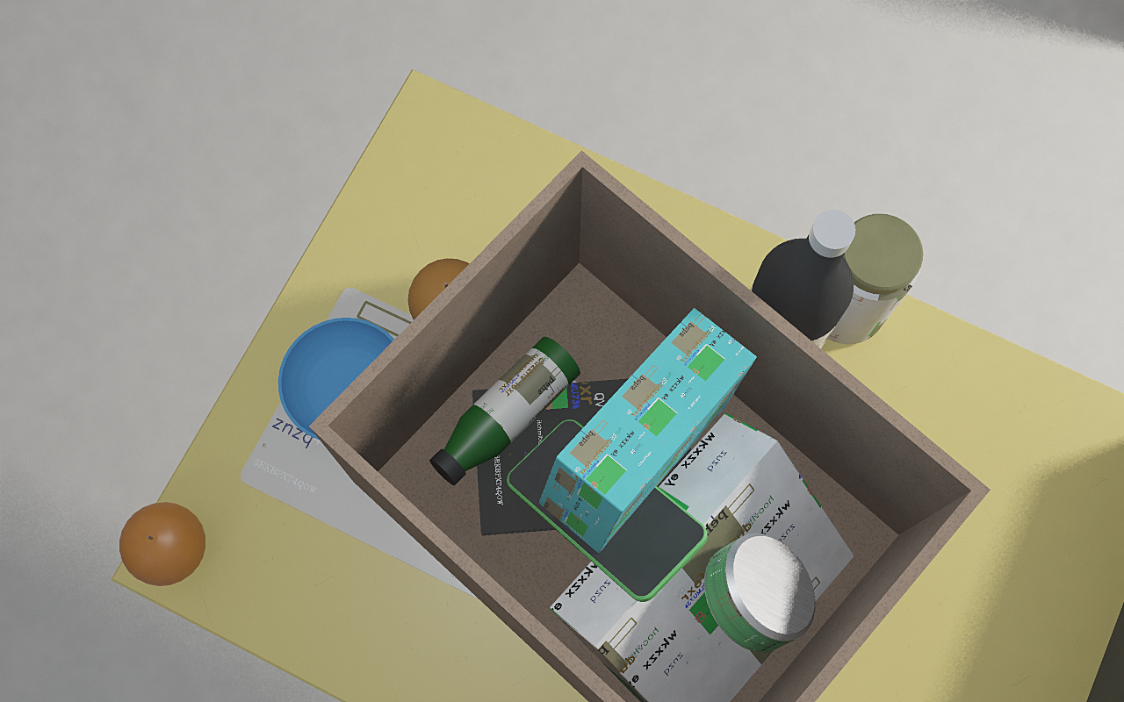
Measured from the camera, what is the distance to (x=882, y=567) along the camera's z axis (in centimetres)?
108.7

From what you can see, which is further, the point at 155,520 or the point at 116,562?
the point at 116,562

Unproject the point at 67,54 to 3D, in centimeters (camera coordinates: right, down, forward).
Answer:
(-75.4, -45.2, 202.4)

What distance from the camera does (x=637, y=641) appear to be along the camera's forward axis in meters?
1.006

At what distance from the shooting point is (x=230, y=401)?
121.2 cm

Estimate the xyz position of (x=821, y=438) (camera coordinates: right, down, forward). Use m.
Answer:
(0.219, 0.074, 1.122)

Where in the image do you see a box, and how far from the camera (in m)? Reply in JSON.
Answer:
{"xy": [678, 619], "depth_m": 1.024}

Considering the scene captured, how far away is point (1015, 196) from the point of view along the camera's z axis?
1958 mm

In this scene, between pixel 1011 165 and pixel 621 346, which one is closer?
pixel 621 346

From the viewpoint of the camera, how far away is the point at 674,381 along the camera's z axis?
0.975m

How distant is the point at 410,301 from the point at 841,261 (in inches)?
15.34

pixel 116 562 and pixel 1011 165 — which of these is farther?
pixel 1011 165

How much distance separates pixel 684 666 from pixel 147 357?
3.647 feet

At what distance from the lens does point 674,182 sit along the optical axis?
1964 mm

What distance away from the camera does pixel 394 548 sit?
117.2cm

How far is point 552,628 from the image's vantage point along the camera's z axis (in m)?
1.149

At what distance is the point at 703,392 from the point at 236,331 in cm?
108.8

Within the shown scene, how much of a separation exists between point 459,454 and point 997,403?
49.7 centimetres
